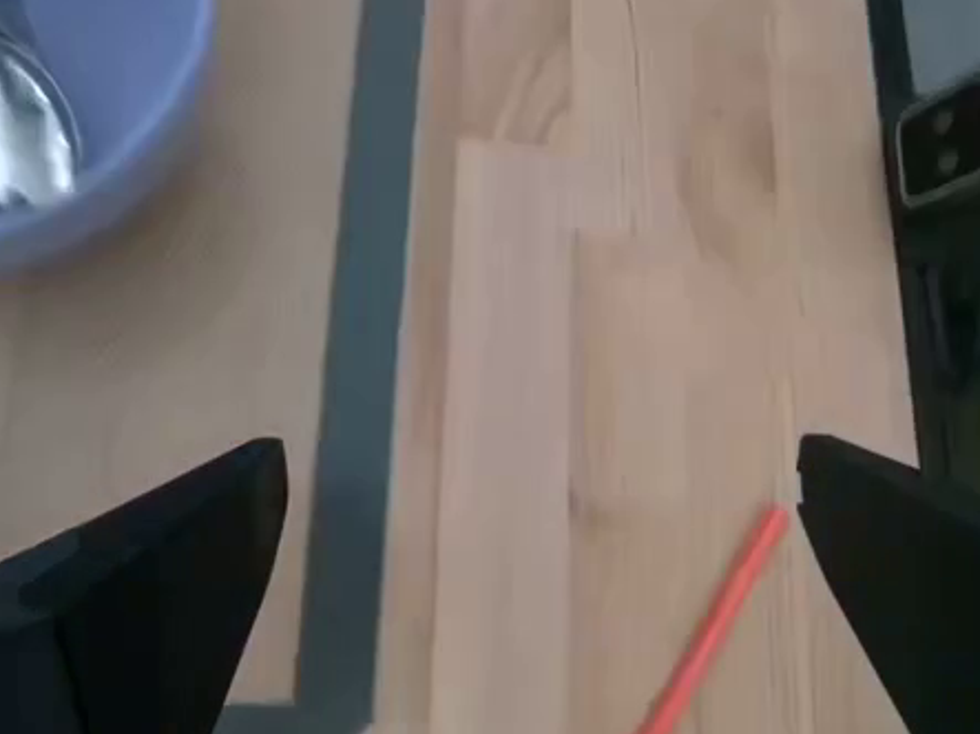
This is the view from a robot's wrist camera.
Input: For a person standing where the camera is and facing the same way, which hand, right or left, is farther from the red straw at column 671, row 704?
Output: left
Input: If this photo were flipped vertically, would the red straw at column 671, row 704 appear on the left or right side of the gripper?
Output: right
